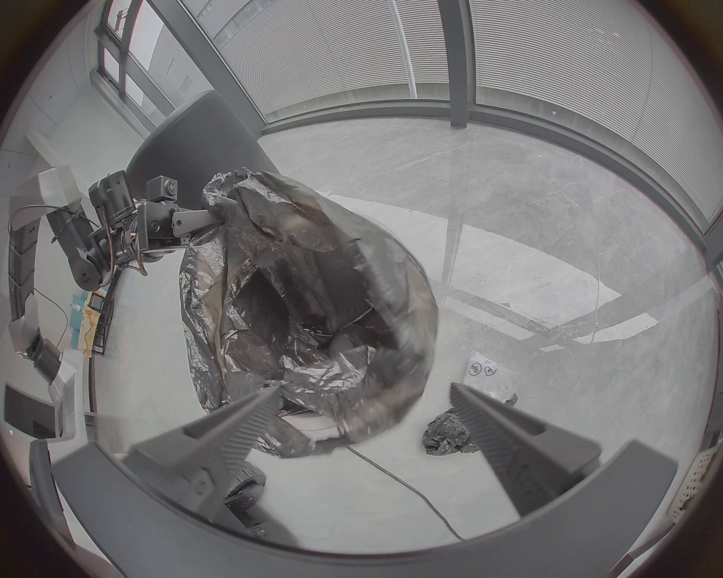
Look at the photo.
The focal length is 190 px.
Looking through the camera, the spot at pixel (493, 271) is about 347mm away.
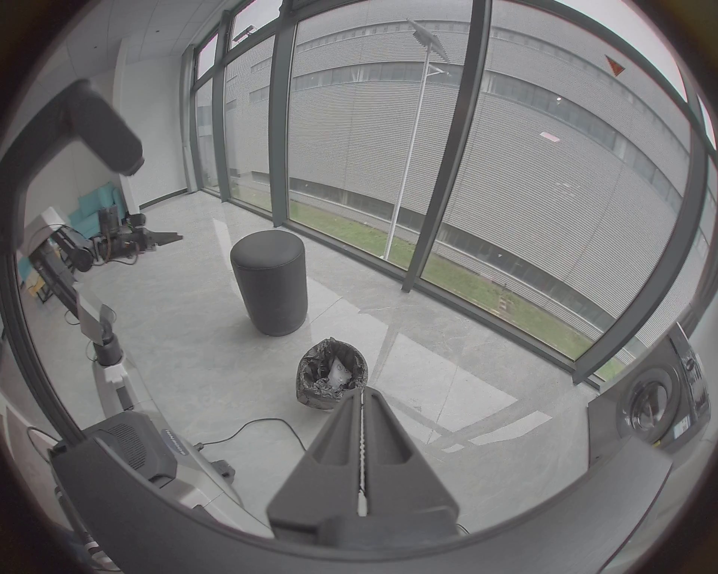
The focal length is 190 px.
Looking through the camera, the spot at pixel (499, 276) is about 993mm away.
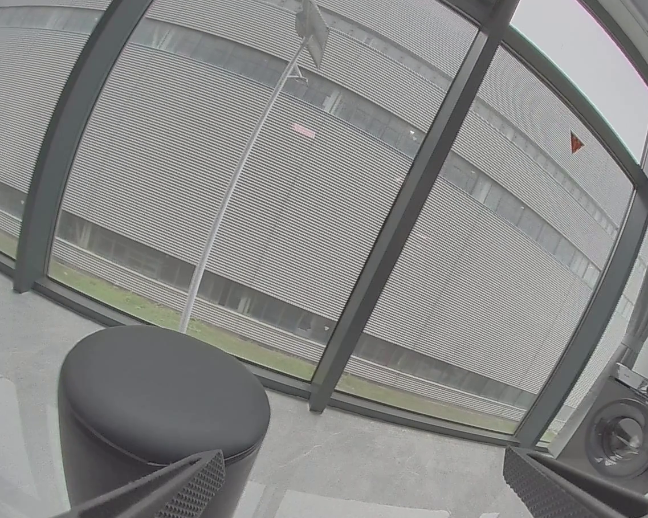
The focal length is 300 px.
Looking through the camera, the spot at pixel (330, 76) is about 1110mm away.
